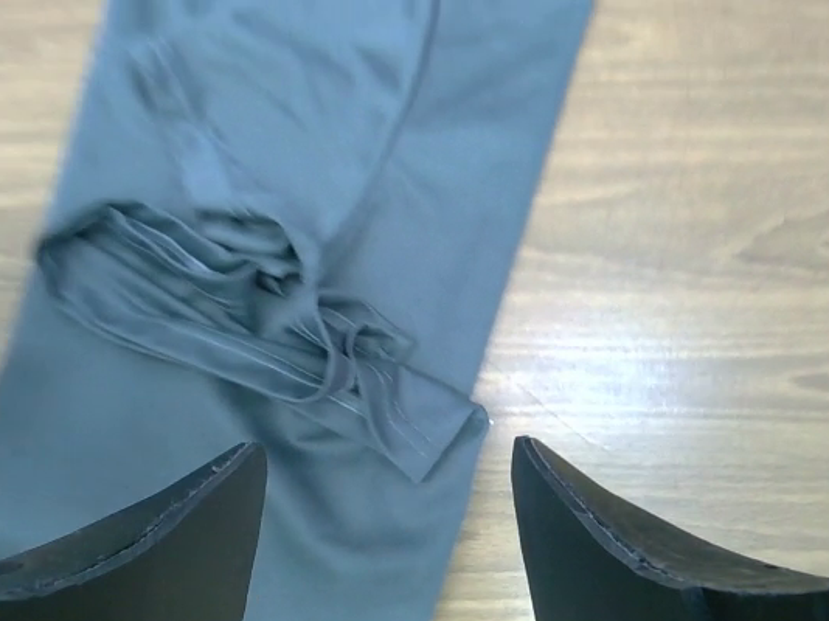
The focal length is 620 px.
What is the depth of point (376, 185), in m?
0.296
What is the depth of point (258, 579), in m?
0.290
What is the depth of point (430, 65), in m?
0.297
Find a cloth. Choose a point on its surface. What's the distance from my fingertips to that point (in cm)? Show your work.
Where the fingertips would meet: at (386, 455), depth ≈ 14.9 cm
Cloth: at (286, 219), depth ≈ 29.6 cm
Ahead = object depth - fingertip depth = 29.6 - 14.9 = 14.7 cm
Right of the fingertips ≈ -5.4 cm
Down from the fingertips ≈ -9.5 cm
Straight-line distance = √(ahead² + right² + down²) = √(14.7² + (-5.4)² + (-9.5)²) = 18.3 cm
